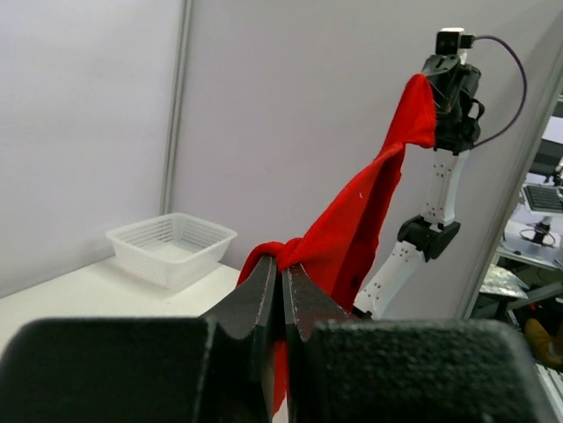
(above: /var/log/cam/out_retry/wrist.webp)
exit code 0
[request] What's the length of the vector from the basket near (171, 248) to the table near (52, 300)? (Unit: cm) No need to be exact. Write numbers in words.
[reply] forty-two centimetres
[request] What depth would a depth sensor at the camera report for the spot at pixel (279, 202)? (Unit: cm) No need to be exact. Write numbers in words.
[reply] one hundred eleven centimetres
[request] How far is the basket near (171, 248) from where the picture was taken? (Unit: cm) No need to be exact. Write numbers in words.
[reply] one hundred eighteen centimetres
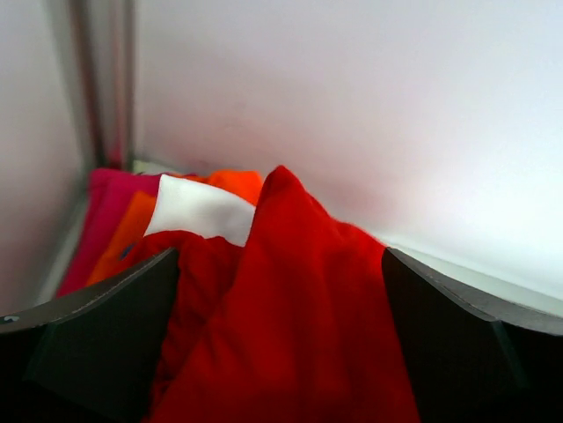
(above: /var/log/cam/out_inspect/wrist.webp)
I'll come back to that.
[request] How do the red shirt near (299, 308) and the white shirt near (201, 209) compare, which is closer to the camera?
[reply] the red shirt
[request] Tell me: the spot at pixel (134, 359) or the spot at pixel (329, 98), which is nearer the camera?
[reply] the spot at pixel (134, 359)
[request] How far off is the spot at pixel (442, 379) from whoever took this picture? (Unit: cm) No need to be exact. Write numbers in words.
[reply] nine centimetres
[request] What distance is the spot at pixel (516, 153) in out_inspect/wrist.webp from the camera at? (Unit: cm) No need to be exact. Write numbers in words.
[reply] twenty-one centimetres
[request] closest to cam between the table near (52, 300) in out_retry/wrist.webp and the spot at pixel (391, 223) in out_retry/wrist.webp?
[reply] the table near (52, 300) in out_retry/wrist.webp
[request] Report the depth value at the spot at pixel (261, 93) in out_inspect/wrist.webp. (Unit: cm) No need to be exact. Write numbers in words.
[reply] twenty-one centimetres
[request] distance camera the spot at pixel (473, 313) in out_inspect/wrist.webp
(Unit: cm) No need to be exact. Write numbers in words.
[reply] eight centimetres
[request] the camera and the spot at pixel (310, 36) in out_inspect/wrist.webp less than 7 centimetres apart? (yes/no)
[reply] no
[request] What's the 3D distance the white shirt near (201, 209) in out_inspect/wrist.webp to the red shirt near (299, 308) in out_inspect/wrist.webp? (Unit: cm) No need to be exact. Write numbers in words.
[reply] seven centimetres
